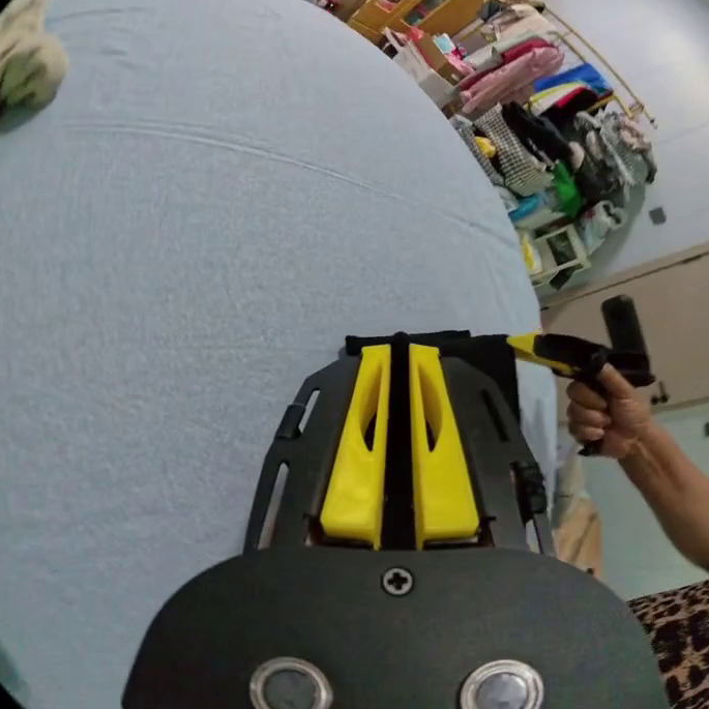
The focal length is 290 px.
| Euclidean distance the surface at <263, 215> to the surface at <621, 518> | 2739 millimetres |
| the surface at <340, 147> distance from lens | 264 millimetres |
| camera proximity the surface at <621, 518> vs the surface at <263, 215> | the surface at <263, 215> |
| proximity winner the surface at <302, 161> vs the surface at <186, 438> | the surface at <186, 438> |
| the surface at <164, 166> distance to camera | 159 millimetres |
| camera-to-surface at <354, 317> distance | 226 millimetres |
| 3D distance between the surface at <164, 166> and the surface at <354, 317> | 185 millimetres |
| the surface at <340, 147> ↔ the surface at <186, 438> distance | 296 millimetres |
